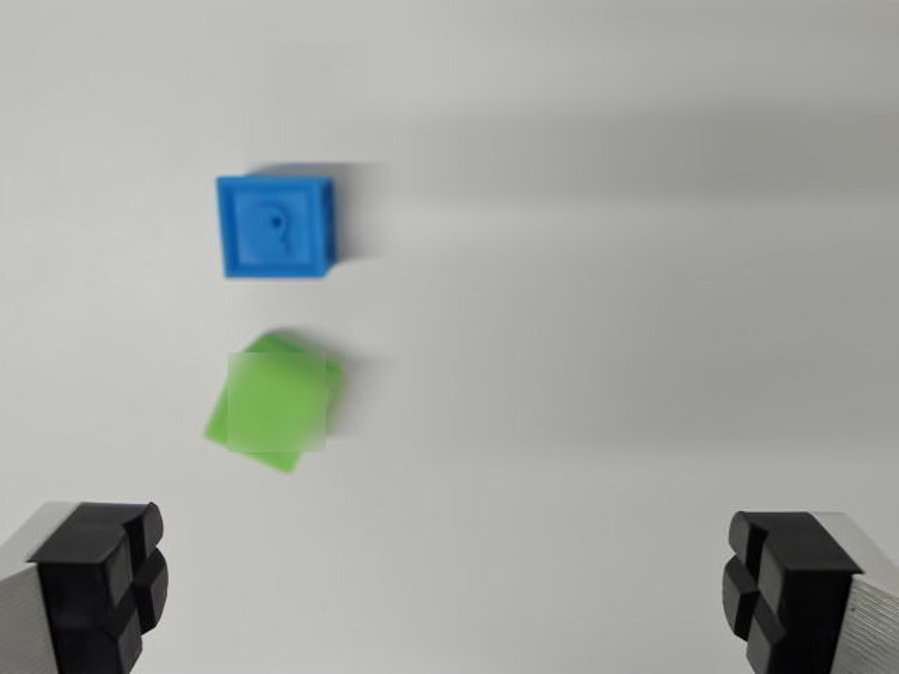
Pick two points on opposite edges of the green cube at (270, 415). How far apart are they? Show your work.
Actual size ≈ 7.9 cm
Edges: (257, 459), (295, 341)
Size in the image = √((295 − 257)² + (459 − 341)²) = 124 px
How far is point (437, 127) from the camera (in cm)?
42.1
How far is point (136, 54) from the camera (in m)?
0.41
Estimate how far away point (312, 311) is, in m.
0.44
